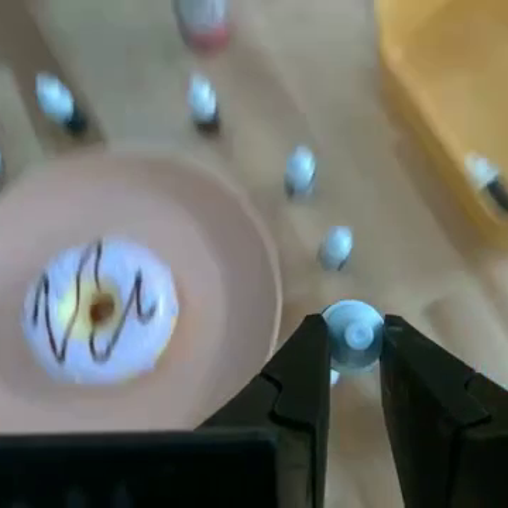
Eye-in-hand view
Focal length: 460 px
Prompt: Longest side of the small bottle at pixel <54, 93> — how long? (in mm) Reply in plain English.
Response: 44 mm.

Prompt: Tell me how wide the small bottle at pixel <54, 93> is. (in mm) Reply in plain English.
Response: Around 22 mm across.

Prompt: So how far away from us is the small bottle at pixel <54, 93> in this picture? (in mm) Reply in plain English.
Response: Roughly 283 mm.

